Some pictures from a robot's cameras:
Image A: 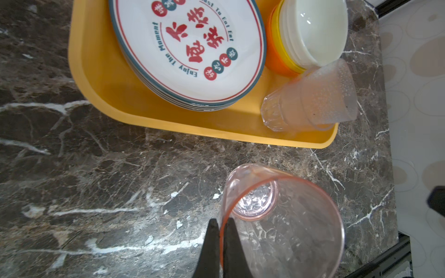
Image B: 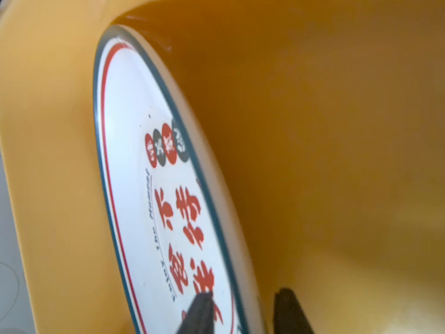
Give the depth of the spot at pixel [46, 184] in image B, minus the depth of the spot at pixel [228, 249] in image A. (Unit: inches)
5.8 in

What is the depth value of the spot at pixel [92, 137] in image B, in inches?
8.7 in

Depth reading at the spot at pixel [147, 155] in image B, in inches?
6.4 in

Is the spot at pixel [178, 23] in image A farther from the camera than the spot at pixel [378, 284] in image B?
yes

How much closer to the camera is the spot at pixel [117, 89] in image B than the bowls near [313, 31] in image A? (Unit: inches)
3.9 in

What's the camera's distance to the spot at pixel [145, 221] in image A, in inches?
7.9 in

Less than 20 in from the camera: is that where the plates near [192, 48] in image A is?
yes

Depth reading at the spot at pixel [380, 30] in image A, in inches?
22.3 in

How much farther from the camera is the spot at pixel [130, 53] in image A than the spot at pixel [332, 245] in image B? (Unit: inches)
2.1 in

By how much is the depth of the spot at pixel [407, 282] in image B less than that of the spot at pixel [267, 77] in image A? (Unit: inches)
8.0 in

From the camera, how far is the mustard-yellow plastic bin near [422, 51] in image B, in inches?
2.9 in

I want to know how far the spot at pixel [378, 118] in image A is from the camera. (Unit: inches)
18.7 in

